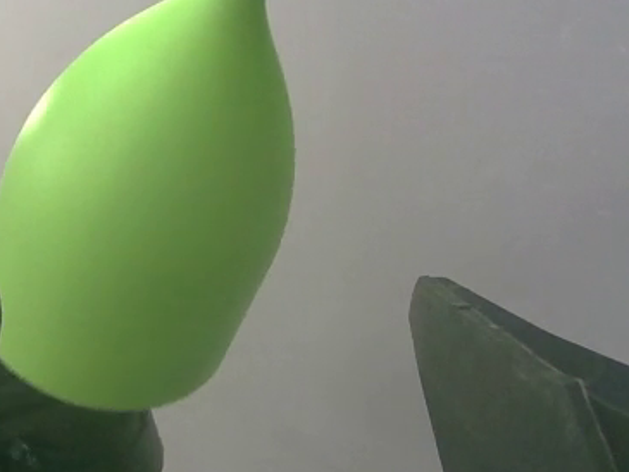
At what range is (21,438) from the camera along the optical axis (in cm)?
28.3

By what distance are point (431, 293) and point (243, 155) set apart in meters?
0.06

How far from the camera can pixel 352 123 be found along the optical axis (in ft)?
1.91

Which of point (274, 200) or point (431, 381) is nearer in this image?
point (431, 381)

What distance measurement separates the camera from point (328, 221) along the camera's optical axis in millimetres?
601

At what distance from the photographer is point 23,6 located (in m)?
0.55

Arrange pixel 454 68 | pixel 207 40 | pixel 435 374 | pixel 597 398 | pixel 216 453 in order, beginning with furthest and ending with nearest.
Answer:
pixel 216 453, pixel 454 68, pixel 207 40, pixel 435 374, pixel 597 398

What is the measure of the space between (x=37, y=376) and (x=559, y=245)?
485 mm

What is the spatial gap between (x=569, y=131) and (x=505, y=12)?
0.10 metres

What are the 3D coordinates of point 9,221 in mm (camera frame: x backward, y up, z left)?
(-184, 4, 78)

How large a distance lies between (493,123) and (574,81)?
63 millimetres

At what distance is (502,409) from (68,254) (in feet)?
0.36

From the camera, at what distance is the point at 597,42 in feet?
1.83

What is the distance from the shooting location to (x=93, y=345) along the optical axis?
18.3 cm

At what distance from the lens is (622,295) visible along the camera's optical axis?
0.61 metres

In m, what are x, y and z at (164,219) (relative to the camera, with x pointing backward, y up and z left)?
(-0.173, 0.004, 0.035)

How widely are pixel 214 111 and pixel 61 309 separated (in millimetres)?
62

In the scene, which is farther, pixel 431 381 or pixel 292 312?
pixel 292 312

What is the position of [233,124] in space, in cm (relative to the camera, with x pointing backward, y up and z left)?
(-17.3, 2.6, 1.9)

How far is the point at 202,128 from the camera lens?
0.17 meters

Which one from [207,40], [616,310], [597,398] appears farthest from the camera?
[616,310]

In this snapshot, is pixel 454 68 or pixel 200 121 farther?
pixel 454 68

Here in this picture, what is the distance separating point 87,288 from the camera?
0.18m
